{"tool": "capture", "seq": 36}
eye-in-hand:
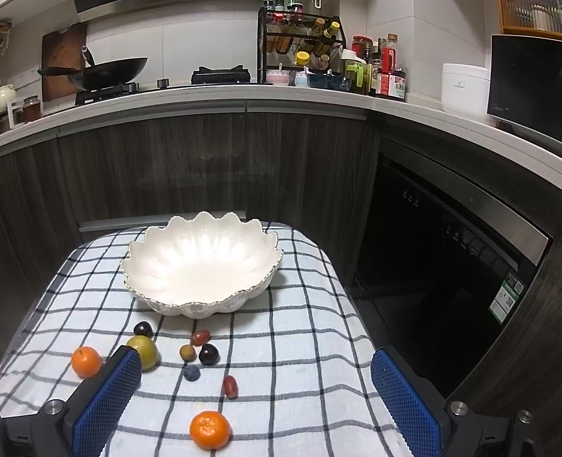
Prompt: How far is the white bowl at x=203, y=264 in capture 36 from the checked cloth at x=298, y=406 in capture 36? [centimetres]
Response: Roughly 33.8cm

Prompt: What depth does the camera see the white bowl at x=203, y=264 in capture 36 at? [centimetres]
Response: Roughly 53.9cm

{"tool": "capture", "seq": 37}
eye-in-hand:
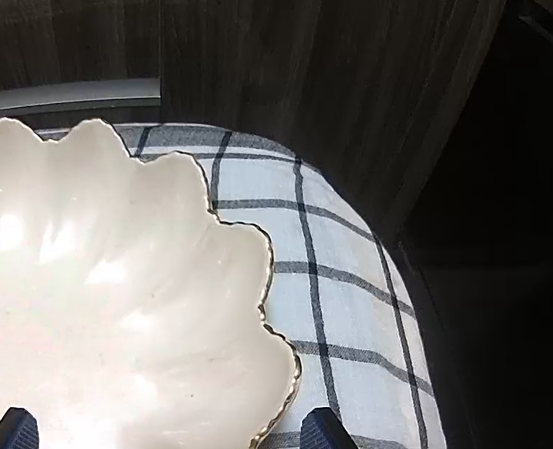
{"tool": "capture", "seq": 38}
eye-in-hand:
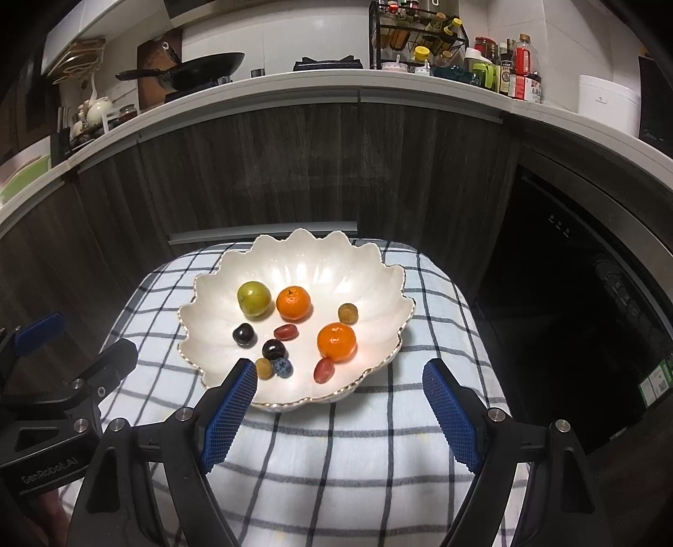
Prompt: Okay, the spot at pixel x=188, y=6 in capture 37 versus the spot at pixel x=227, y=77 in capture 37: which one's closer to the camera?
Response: The spot at pixel x=188, y=6 in capture 37

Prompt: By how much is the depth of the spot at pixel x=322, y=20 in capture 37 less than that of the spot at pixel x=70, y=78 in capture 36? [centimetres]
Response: 23.1cm

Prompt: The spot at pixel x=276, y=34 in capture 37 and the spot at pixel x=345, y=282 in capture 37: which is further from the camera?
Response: The spot at pixel x=276, y=34 in capture 37

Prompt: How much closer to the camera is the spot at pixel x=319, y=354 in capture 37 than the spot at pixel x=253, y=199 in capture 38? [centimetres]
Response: 37.5cm

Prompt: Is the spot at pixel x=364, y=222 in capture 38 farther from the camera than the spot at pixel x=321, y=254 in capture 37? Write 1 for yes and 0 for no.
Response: 1

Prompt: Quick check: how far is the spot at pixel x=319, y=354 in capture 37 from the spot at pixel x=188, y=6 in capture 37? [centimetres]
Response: Roughly 38.9cm

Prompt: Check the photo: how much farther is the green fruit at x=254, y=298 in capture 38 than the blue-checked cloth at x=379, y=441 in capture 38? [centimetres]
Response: Roughly 10.1cm

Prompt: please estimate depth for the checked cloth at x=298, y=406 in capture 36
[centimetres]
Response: Roughly 28.8cm

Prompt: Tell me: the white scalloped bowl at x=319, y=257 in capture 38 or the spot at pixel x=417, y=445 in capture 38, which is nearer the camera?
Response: The spot at pixel x=417, y=445 in capture 38

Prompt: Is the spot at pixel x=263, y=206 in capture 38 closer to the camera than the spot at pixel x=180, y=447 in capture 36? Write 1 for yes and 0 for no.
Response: 0

